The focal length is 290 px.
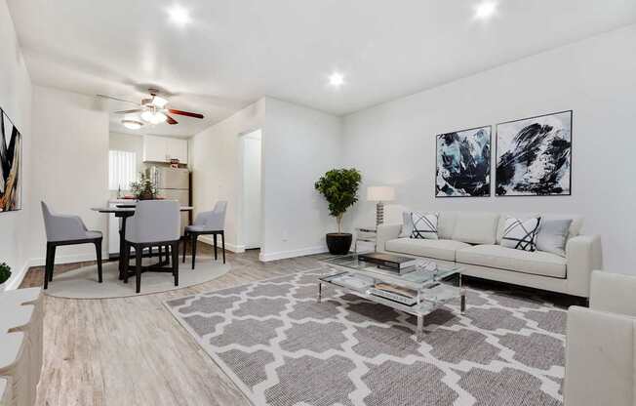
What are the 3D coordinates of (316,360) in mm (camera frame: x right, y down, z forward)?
(-9, 939, 1743)

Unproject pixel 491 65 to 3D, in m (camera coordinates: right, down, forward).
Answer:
(2.12, -1.68, 3.58)

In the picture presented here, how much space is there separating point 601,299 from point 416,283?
3.12 feet

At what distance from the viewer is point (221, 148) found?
19.3ft

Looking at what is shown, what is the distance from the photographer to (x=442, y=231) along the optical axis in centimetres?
388

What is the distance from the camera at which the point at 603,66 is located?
2926 mm

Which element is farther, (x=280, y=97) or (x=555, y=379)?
(x=280, y=97)

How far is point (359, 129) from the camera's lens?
210 inches

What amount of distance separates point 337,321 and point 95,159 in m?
4.60

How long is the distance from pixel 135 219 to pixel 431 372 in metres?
2.96

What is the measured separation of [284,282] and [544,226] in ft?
9.11

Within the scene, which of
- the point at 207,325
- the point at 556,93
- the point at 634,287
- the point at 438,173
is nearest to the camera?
the point at 634,287

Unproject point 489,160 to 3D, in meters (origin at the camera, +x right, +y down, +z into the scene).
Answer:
(2.18, -0.54, 3.72)

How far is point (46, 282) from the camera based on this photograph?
3049mm

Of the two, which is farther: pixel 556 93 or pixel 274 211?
pixel 274 211

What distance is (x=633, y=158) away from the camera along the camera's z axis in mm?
2752

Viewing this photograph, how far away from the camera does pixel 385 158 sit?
16.0ft

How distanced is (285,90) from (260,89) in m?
0.36

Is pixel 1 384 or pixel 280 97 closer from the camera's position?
pixel 1 384

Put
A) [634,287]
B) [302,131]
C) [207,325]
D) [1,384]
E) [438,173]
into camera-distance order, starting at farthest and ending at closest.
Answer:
[302,131] → [438,173] → [207,325] → [634,287] → [1,384]

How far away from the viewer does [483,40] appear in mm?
3002

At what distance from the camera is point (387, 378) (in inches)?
61.9

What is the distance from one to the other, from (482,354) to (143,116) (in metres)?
4.63
